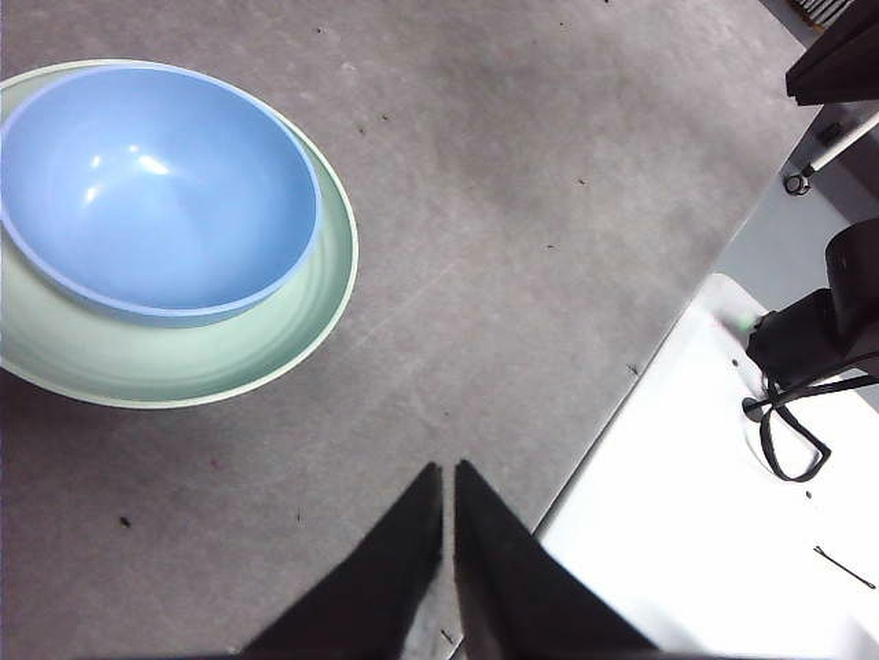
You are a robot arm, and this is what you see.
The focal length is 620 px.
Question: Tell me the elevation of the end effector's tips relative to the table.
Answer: approximately 7.9 inches

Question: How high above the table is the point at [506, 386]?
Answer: approximately 0.0 inches

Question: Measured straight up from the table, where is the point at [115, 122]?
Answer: approximately 2.2 inches

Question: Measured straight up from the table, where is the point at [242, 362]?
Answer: approximately 1.7 inches

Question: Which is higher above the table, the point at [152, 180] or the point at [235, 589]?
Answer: the point at [152, 180]

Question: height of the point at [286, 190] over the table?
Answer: approximately 2.3 inches

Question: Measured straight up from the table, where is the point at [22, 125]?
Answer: approximately 2.8 inches

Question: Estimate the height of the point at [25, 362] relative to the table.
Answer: approximately 2.0 inches

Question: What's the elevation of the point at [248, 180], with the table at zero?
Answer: approximately 1.8 inches

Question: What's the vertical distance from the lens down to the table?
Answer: approximately 12.3 inches

